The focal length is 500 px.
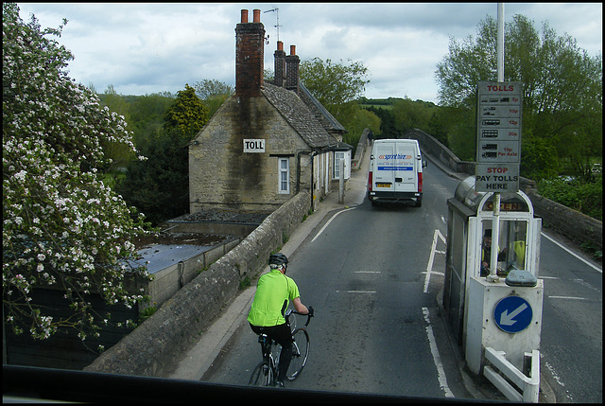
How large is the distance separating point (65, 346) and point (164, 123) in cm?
4582

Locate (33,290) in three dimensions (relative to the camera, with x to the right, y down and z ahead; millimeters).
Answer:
(-5856, 1894, 10875)

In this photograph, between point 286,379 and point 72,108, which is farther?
point 72,108

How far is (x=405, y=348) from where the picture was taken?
8.62 meters

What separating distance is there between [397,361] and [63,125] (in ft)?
23.8

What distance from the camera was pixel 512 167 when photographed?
7.35 metres

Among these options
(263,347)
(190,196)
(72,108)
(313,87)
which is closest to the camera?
(263,347)

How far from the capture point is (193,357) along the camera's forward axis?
8.20 metres

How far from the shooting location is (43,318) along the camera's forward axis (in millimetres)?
7227

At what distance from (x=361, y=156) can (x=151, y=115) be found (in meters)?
32.3

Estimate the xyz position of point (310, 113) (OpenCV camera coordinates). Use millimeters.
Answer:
(540, -6035, 33562)

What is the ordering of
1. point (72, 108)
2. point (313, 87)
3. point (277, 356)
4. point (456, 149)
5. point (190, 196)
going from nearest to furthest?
point (277, 356), point (72, 108), point (190, 196), point (456, 149), point (313, 87)

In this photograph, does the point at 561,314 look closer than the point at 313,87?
Yes

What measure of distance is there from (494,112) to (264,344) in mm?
4774

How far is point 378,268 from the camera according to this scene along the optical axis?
1412 cm

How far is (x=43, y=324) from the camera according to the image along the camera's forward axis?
713 centimetres

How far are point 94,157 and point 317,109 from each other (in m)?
30.4

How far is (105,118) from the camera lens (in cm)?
992

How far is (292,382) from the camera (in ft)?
24.2

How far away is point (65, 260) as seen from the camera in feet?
24.9

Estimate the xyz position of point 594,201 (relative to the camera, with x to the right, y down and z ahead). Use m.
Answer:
(12.50, -0.08, 21.41)

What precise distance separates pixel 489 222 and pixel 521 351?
2.35m

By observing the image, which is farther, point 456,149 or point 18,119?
point 456,149
